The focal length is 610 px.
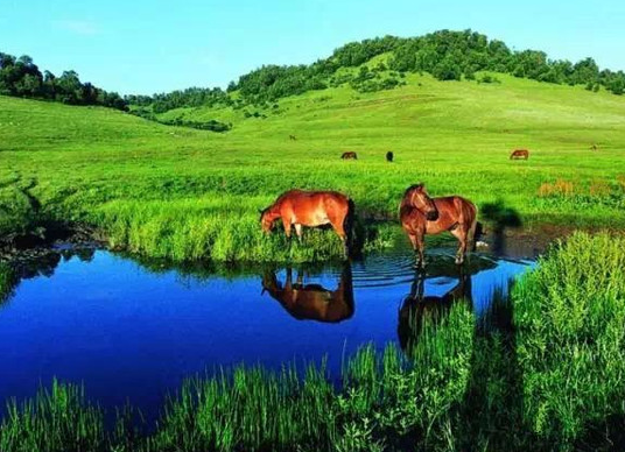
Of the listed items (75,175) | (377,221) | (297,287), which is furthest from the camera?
(75,175)

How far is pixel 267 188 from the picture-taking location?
31079 millimetres

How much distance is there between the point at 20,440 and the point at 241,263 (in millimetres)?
9864

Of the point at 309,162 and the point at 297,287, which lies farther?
the point at 309,162

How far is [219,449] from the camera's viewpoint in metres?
6.27

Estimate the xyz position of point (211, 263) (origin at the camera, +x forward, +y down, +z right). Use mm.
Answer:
(15890, 988, -2629)

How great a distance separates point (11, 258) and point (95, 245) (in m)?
2.83

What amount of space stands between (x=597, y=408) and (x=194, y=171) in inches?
1284

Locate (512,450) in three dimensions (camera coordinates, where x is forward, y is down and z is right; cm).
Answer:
(595, 220, 196)

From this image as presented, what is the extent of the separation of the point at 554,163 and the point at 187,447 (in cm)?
4457

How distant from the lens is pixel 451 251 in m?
17.2

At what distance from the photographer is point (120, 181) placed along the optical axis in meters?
32.1

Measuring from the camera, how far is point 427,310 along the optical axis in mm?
12018

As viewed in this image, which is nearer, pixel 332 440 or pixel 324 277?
pixel 332 440

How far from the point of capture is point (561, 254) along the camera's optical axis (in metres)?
12.3

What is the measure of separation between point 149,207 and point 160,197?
18.8 feet

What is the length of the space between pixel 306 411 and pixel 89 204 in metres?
20.1

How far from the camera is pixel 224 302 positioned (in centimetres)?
1270

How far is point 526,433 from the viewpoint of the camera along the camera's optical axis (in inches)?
244

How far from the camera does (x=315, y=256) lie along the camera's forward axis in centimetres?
1621

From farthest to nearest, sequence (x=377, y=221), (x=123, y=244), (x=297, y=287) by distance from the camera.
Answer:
(x=377, y=221)
(x=123, y=244)
(x=297, y=287)

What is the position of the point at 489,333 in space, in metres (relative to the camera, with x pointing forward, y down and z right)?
(9.84, 1.74, 2.86)

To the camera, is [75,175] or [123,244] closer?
[123,244]
